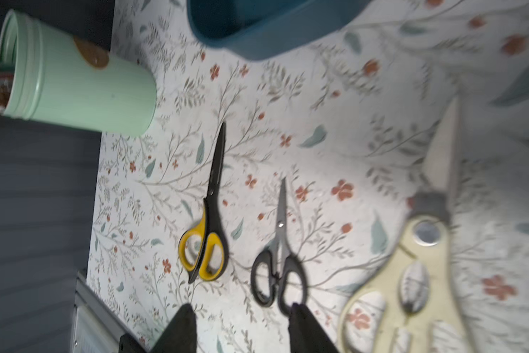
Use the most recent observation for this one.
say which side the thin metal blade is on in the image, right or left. right
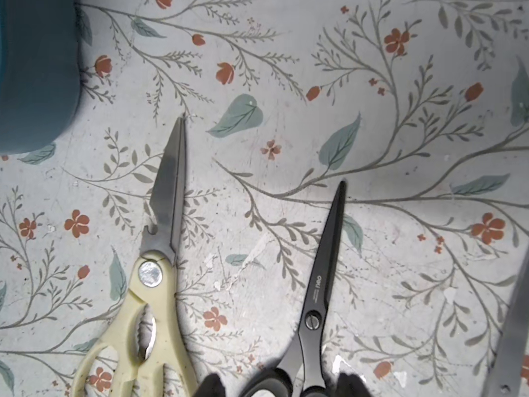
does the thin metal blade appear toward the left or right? left
